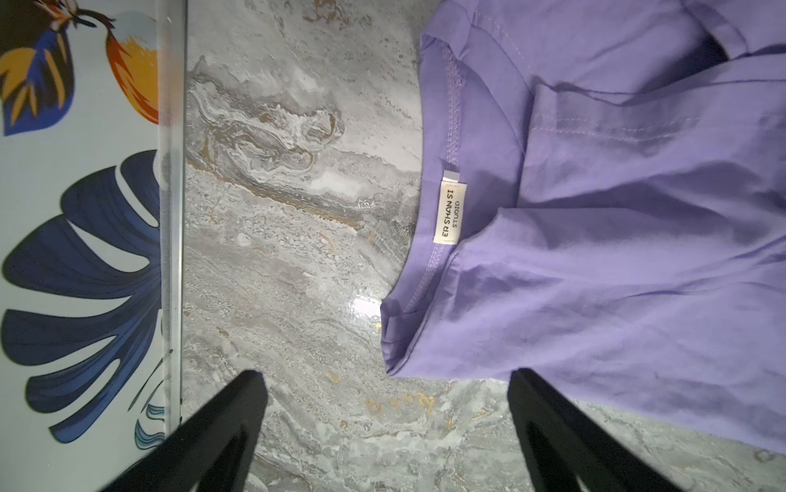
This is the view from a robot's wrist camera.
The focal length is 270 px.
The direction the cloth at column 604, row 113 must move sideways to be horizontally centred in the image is left.
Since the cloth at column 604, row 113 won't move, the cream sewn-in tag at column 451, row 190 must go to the right in the image to meet it.
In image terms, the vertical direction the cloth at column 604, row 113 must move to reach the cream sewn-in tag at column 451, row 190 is down.
